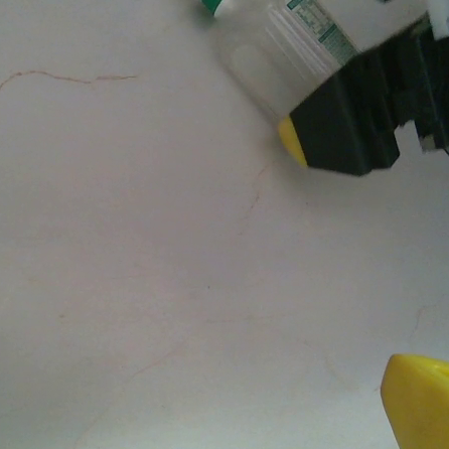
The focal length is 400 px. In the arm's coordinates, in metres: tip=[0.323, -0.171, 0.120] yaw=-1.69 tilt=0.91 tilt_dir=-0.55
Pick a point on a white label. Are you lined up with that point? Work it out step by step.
White label: at (312, 23)
Where the gripper would land, going straight down: (76, 375)
Offset right in the image ≈ 0.112 m
Offset up in the image ≈ 0.201 m
Image right, in the arm's axes = (cos(yaw), sin(yaw)) = (cos(-1.69), sin(-1.69)) = (-0.119, -0.993)
Image up, in the arm's axes = (-sin(yaw), cos(yaw)) = (0.993, -0.119)
Move = offset right · image right + offset up · image up = 0.112 · (-0.119, -0.993) + 0.201 · (0.993, -0.119) = (0.186, -0.135) m
Target = tip + move = (0.323, -0.171) + (0.186, -0.135) = (0.509, -0.306) m
Distance to move = √(0.186² + (-0.135)²) = 0.230 m
Lined up (within 0.02 m)? 0.230 ≥ 0.02, so no
